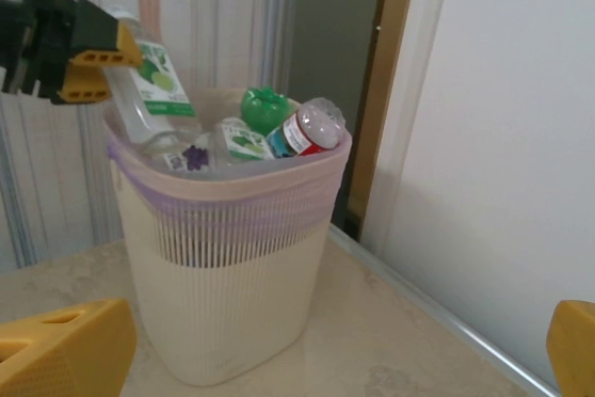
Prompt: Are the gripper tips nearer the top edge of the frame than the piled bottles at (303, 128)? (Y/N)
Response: N

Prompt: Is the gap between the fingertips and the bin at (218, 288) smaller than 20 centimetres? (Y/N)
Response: N

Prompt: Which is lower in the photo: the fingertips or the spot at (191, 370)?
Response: the spot at (191, 370)

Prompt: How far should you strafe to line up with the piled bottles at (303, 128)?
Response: 45 millimetres left

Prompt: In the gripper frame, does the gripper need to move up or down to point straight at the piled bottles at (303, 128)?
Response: down

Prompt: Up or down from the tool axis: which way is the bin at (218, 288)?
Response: down

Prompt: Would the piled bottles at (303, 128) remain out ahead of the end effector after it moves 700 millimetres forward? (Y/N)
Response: N

